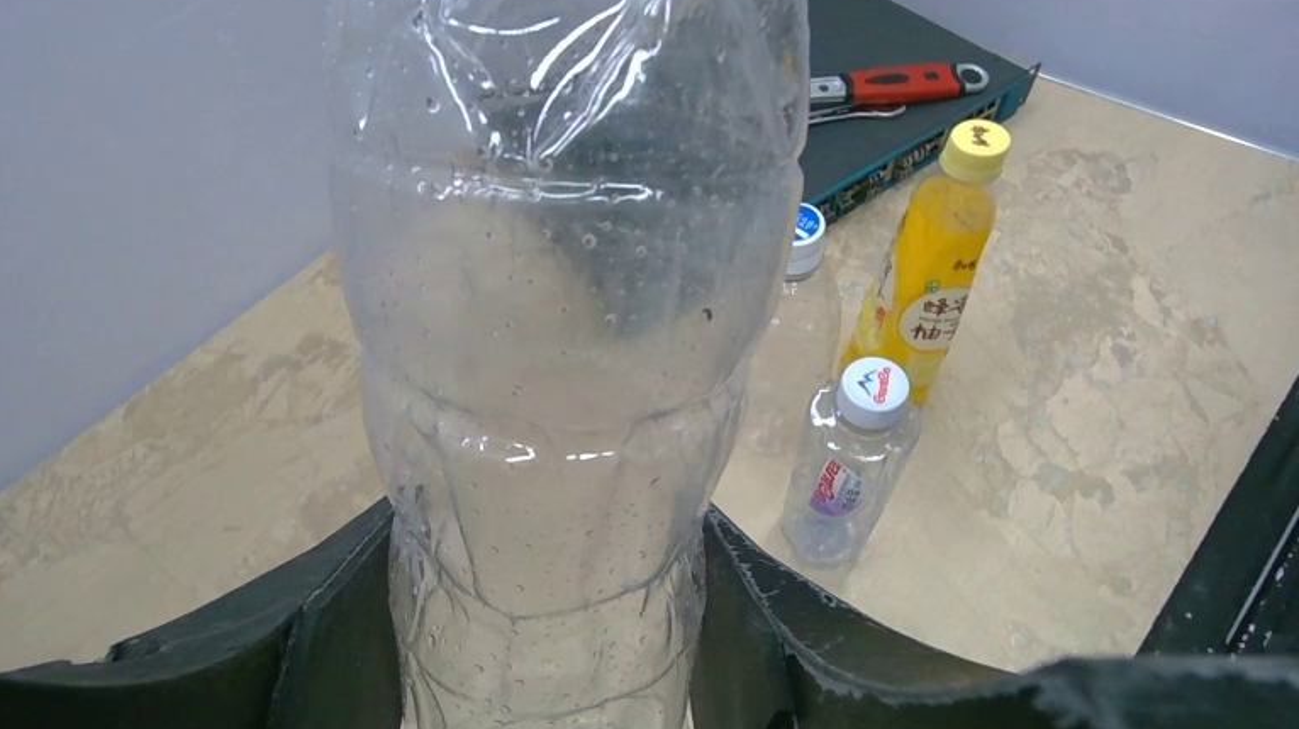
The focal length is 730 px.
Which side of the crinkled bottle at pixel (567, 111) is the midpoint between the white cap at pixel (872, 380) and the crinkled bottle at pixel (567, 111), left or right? right
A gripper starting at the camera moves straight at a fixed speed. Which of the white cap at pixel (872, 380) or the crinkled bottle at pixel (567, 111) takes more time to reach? the white cap
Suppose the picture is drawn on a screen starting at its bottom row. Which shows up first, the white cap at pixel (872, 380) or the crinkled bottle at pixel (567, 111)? the white cap
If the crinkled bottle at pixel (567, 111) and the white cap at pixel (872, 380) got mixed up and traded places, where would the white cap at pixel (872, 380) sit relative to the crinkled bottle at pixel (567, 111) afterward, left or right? left
